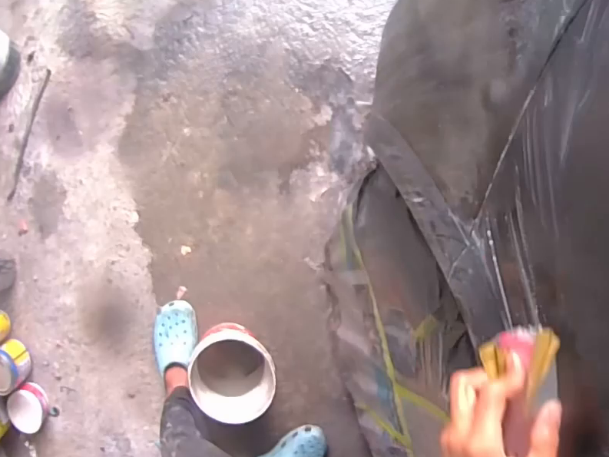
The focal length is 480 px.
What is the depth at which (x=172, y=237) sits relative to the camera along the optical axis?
1131 millimetres

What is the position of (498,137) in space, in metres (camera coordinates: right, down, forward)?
(0.156, -0.078, 0.362)

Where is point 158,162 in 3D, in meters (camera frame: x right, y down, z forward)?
(-0.365, -0.159, 1.114)

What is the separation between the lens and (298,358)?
1223mm

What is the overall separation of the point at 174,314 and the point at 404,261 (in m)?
0.649

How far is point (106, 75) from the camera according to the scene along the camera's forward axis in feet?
3.503

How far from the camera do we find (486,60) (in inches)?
14.73

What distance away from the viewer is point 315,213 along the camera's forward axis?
3.901 ft

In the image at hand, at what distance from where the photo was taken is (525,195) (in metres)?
0.336

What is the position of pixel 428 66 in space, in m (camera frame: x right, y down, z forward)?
(0.125, -0.177, 0.485)

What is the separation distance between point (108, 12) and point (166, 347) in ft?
2.666

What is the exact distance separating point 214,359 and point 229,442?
216 millimetres

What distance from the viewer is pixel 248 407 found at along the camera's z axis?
1033 millimetres

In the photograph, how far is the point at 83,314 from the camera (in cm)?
107.5

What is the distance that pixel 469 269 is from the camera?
0.411 metres
